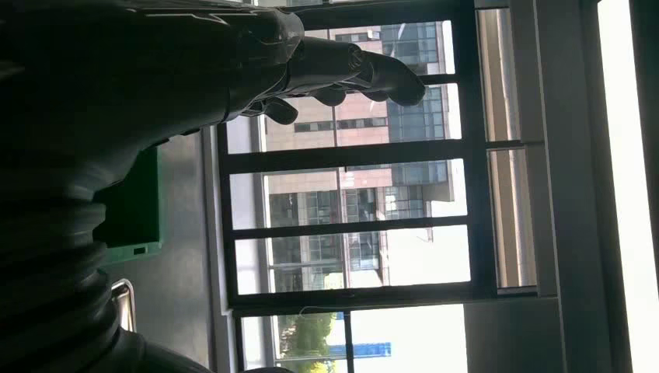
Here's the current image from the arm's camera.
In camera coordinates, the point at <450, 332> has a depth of 2.87 m.
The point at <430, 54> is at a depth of 2.96 m.
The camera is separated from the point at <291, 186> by 3.05 m.
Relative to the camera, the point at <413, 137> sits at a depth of 2.97 m.
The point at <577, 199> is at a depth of 2.60 m.
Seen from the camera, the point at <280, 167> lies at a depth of 3.04 m.
